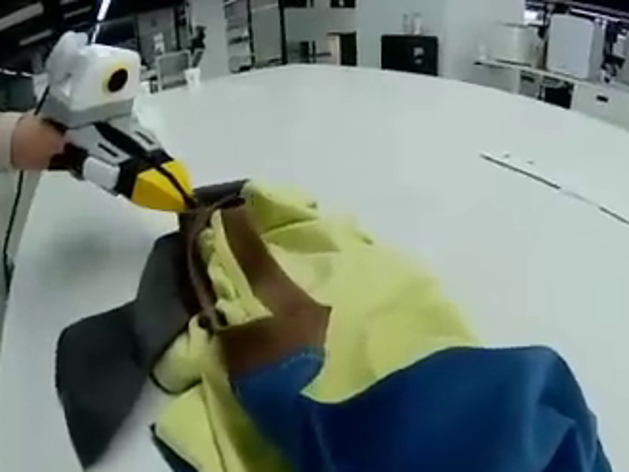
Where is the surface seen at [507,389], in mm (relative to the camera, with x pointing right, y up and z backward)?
(68, -52, -122)

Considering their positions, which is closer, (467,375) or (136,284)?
(467,375)

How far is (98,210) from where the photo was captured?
0.452m

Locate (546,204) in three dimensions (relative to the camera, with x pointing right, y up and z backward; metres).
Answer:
(0.232, 0.042, -0.362)

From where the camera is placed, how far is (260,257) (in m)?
0.224

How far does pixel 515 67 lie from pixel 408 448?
2.640m

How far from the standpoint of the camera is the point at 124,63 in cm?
29.6

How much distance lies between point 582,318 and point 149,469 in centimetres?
26.6

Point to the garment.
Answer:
[366,368]

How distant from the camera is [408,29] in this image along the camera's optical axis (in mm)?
2643

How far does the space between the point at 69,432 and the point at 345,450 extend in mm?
154

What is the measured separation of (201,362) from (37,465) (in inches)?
4.52

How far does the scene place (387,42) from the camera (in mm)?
2668

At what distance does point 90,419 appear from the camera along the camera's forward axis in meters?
0.164

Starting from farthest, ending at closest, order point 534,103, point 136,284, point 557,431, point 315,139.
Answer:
point 534,103 → point 315,139 → point 136,284 → point 557,431

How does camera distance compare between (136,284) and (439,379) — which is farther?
(136,284)

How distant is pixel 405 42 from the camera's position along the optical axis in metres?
2.576

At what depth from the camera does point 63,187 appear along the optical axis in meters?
0.585
